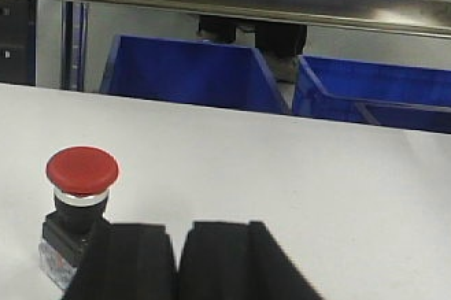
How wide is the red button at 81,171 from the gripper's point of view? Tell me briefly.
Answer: Side to side, the width of the red button at 81,171 is about 0.037 meters.
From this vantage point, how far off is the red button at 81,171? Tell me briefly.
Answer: The camera sees the red button at 81,171 at a depth of 0.351 meters.
